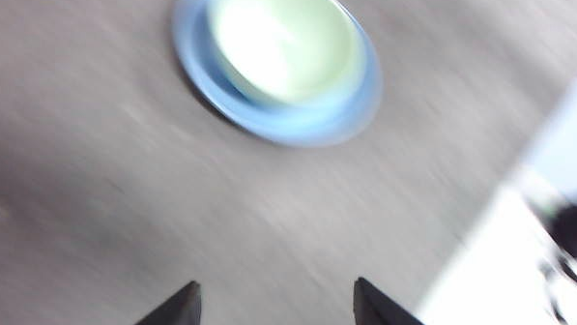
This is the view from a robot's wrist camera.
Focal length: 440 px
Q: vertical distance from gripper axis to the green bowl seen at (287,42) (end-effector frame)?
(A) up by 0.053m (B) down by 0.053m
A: A
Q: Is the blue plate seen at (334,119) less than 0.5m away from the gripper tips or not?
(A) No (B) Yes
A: B
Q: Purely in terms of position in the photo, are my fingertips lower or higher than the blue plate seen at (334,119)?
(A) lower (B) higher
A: A
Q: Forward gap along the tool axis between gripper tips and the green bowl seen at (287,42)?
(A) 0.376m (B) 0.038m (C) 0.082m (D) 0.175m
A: A
